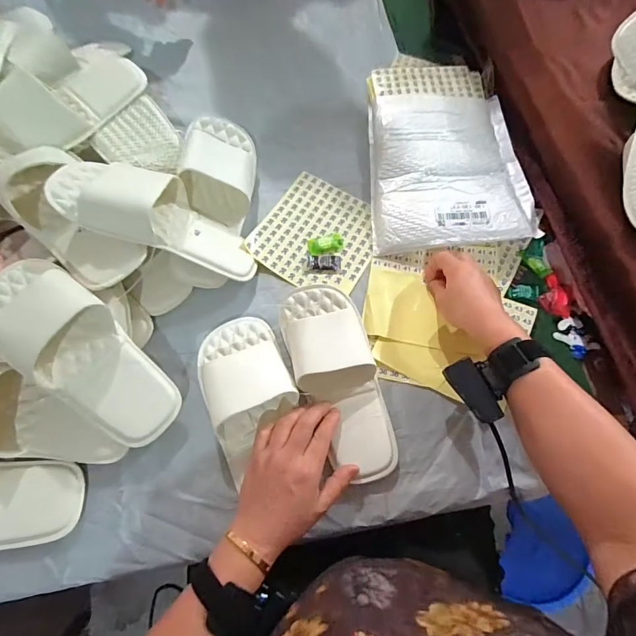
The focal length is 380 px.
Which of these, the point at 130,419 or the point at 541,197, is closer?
the point at 130,419

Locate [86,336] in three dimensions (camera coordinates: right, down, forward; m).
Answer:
(-0.247, 0.019, 0.405)

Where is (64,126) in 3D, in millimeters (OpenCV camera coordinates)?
(-326, -246, 488)

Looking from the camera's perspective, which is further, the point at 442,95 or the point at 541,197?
the point at 442,95

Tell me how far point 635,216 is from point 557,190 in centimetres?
11.4

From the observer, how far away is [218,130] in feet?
1.734

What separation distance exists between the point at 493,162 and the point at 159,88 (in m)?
0.537

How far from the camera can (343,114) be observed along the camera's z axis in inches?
23.33

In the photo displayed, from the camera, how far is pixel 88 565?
1.321 feet

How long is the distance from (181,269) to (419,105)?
440 mm

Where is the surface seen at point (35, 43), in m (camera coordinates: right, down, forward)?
(-0.389, -0.377, 0.523)

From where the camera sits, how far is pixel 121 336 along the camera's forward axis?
1.369 feet

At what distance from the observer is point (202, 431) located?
1.414 ft

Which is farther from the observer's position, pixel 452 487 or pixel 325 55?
pixel 325 55

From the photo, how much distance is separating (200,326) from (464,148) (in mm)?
454

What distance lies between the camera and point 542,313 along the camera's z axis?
49.8 cm

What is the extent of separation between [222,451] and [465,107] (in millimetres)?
606

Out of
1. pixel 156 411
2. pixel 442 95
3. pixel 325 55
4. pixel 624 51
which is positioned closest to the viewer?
pixel 156 411

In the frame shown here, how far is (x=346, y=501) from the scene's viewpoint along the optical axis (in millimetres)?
414

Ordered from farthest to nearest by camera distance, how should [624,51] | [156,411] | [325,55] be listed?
[325,55] → [624,51] → [156,411]

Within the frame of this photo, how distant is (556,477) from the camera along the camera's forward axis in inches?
13.44

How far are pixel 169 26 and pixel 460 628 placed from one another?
0.923 m

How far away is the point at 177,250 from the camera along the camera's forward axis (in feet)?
1.460
